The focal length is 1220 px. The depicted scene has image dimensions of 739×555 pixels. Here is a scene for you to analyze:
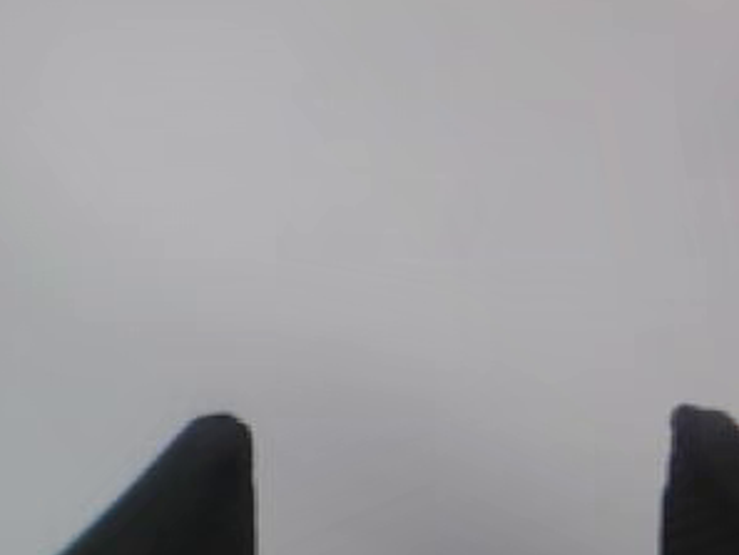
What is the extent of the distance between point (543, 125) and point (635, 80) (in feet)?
0.11

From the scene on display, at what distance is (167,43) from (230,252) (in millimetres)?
72

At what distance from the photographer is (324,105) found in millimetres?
402

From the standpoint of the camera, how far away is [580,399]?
1.308 ft

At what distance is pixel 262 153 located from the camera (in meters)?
0.40

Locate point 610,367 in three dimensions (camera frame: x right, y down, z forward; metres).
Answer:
(0.079, 0.029, 0.399)

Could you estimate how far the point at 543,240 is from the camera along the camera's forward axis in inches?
15.76

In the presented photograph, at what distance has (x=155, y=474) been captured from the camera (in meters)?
0.10

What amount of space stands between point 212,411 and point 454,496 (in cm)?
8.1

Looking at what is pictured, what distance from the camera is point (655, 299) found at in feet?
1.31

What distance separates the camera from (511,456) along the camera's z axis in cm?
39.8

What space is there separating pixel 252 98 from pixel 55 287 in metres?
0.09

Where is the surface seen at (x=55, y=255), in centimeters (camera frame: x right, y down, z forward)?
(-10.0, -0.8, 39.9)

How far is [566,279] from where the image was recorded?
0.40 metres

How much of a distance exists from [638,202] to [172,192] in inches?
6.01

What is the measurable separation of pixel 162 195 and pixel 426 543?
14.0 cm

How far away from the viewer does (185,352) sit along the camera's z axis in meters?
0.40

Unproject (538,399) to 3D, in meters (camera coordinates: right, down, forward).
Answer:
(0.055, 0.039, 0.399)
